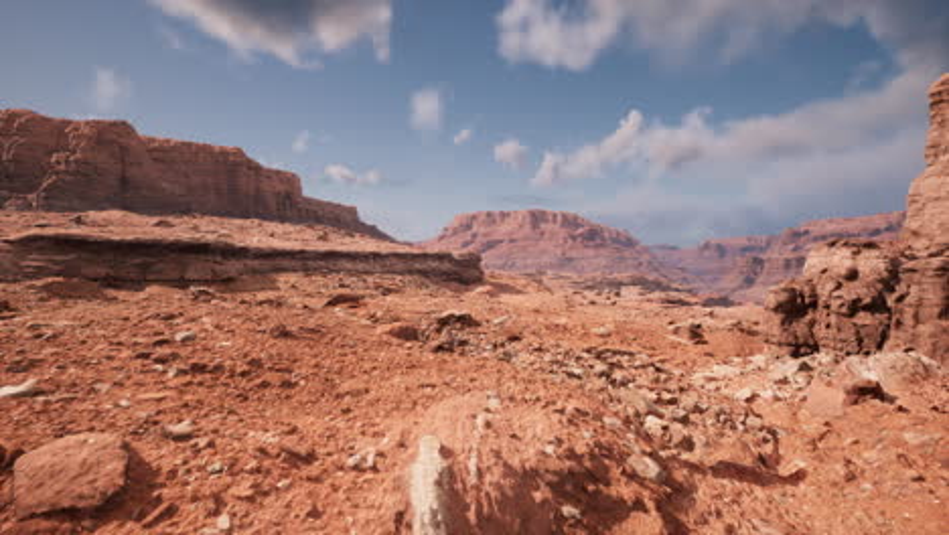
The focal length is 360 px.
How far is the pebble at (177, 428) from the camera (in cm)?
321.3
